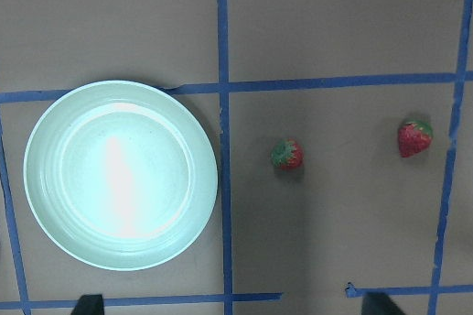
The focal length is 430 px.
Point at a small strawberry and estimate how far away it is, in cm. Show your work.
Location: (414, 135)
Edge pixels: (415, 121), (415, 153)
Size in pixels = 153 - 121 = 32 px
Actual size: about 3.2 cm
Depth = focal length * actual size / size in pixels = 430 * 3.2 / 32 = 43.0 cm
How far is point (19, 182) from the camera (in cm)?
46.2
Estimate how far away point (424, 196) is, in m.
0.47
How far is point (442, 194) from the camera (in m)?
0.47
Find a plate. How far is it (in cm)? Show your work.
Location: (119, 162)
Edge pixels: (24, 175), (216, 175)
Size in pixels = 216 - 24 = 192 px
Actual size: about 19.6 cm
Depth = focal length * actual size / size in pixels = 430 * 19.6 / 192 = 43.9 cm
